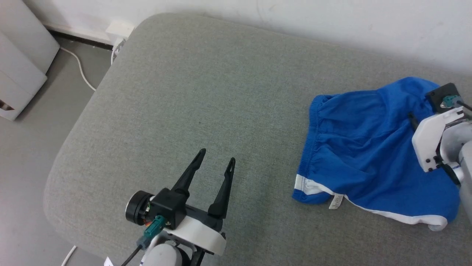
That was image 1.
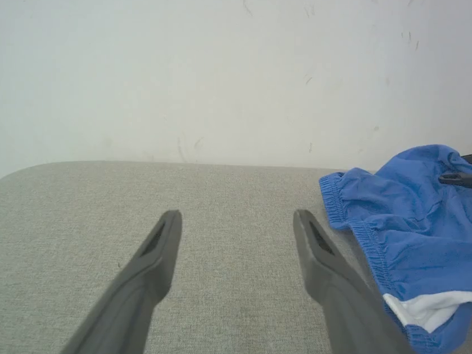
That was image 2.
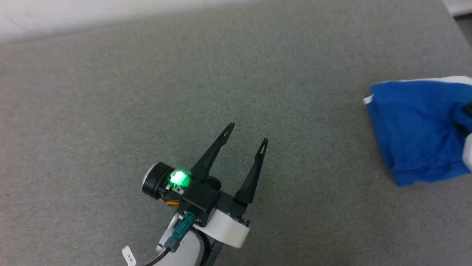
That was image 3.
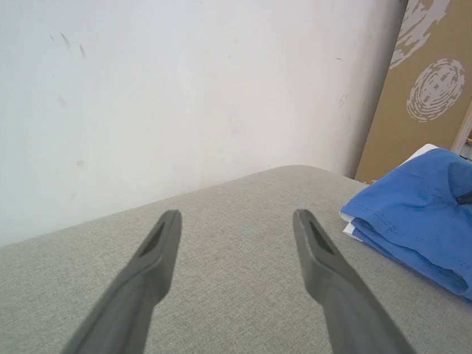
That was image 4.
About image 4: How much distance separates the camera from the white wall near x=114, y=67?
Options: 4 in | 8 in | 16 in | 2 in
16 in
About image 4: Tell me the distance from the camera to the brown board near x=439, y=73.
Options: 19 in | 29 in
29 in
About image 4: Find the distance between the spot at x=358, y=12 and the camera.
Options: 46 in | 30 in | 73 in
30 in
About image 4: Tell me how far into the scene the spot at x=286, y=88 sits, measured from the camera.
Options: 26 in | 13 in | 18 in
26 in
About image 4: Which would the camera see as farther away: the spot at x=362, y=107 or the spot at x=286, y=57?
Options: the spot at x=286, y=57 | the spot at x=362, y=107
the spot at x=362, y=107
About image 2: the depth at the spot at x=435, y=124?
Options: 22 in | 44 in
22 in
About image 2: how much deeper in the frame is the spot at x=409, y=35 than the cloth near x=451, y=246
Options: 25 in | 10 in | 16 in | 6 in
10 in
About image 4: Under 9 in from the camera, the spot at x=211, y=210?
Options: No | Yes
No
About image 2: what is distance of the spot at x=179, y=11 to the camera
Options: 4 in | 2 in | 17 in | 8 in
17 in
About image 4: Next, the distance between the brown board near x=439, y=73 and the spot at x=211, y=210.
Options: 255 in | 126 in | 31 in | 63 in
31 in
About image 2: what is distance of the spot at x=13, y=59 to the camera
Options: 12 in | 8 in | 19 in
19 in
